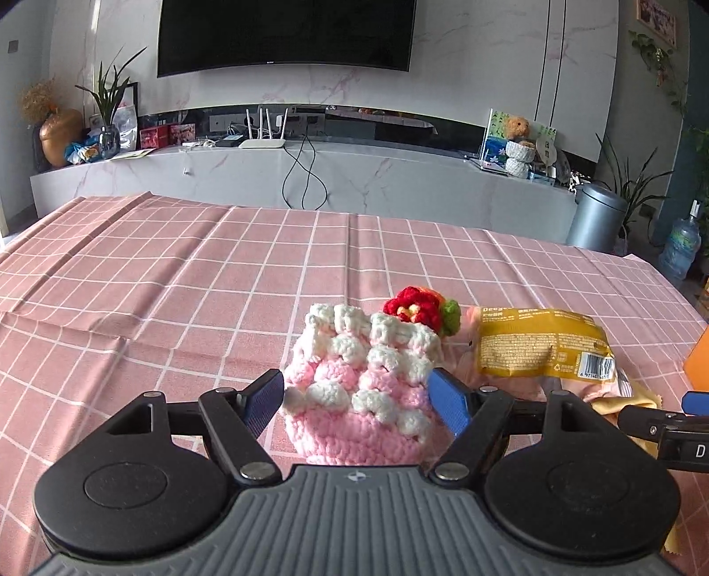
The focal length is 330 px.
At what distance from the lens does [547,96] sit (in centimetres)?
123.2

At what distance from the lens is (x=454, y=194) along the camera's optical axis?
1335mm

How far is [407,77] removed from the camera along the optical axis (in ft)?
4.13

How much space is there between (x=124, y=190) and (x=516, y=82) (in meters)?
2.00

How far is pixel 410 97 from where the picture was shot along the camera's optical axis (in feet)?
4.31

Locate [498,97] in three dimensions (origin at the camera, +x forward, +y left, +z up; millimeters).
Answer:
(1273, -684, 955)

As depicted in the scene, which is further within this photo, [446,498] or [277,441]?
[277,441]

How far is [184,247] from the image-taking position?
0.32 meters

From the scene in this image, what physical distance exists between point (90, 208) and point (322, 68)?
125.2cm

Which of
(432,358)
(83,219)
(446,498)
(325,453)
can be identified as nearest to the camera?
(446,498)

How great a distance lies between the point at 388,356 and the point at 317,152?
1271 millimetres

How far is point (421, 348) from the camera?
0.502ft

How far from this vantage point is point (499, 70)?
3.918 ft

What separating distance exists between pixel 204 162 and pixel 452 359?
141.1 cm

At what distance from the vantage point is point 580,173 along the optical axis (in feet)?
4.71

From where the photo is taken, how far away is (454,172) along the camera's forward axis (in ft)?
4.19

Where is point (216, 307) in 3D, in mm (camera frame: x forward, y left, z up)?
(244, 109, -9)

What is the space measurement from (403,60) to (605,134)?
47.79 inches

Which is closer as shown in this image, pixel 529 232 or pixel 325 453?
pixel 325 453

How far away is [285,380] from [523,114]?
1725 millimetres

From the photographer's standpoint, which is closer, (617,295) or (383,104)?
(617,295)

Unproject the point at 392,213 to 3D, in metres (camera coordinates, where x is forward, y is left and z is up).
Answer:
(1.397, -0.156, 0.356)

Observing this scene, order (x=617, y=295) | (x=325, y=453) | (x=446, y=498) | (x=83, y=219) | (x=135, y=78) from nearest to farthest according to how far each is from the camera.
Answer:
(x=446, y=498), (x=325, y=453), (x=617, y=295), (x=83, y=219), (x=135, y=78)
